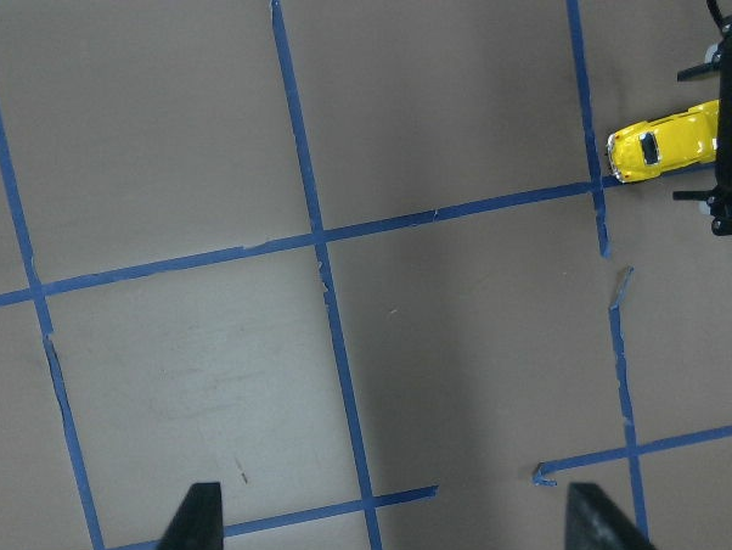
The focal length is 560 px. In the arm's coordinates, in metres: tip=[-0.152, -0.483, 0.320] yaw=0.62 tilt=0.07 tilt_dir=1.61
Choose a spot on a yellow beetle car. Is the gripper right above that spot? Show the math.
Yellow beetle car: at (649, 149)
Spot straight below the gripper: (348, 341)
Error right in the image ≈ 0.242 m
Error up in the image ≈ 0.154 m
Image right, in the arm's axes = (cos(yaw), sin(yaw)) = (cos(0.62), sin(0.62)) = (0.814, 0.581)
Image up, in the arm's axes = (-sin(yaw), cos(yaw)) = (-0.581, 0.814)
Move = error right × image right + error up × image up = 0.242 × (0.814, 0.581) + 0.154 × (-0.581, 0.814) = (0.108, 0.266) m
Target = tip + move = (-0.152, -0.483) + (0.108, 0.266) = (-0.044, -0.217) m
Distance to move = √(0.108² + 0.266²) = 0.287 m
Lined up (within 0.02 m)? 0.287 ≥ 0.02, so no
